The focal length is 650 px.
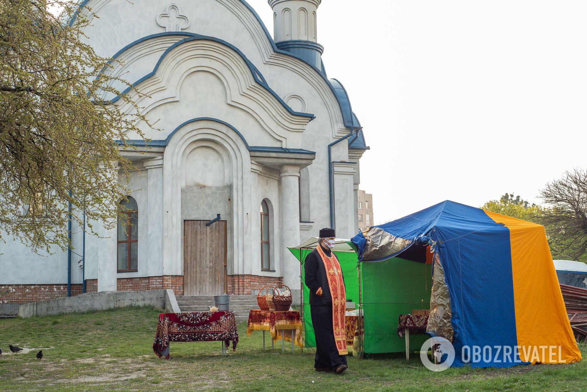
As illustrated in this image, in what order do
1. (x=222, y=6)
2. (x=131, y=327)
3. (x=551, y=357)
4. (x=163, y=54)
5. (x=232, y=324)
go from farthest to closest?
(x=222, y=6) > (x=163, y=54) > (x=131, y=327) > (x=232, y=324) > (x=551, y=357)

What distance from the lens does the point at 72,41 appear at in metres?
10.5

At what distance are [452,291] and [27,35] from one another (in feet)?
23.8

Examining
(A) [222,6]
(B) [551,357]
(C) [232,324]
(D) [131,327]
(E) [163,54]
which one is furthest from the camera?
(A) [222,6]

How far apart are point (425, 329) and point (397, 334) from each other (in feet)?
3.43

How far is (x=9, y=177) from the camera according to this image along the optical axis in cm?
1061

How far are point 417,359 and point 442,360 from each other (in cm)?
138

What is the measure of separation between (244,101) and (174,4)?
527 cm

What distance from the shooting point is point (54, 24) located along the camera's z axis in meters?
10.4

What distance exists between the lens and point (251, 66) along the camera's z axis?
67.6ft

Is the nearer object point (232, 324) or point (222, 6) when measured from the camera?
point (232, 324)

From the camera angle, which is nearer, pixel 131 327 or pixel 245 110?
pixel 131 327

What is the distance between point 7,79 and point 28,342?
254 inches

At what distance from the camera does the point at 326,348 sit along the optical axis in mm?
9250

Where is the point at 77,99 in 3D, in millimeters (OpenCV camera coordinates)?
(-3355, -1505, 10031)

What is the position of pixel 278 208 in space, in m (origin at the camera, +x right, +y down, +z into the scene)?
(-0.48, 0.42, 21.33)

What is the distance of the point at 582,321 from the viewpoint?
1227 centimetres

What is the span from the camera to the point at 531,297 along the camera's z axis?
31.6ft

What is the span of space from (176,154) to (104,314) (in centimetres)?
512

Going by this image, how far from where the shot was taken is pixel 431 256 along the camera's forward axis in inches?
462

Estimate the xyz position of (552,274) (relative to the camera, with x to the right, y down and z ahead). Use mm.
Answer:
(3898, 1183, 9703)

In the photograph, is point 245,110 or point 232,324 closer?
point 232,324

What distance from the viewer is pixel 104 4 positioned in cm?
2231
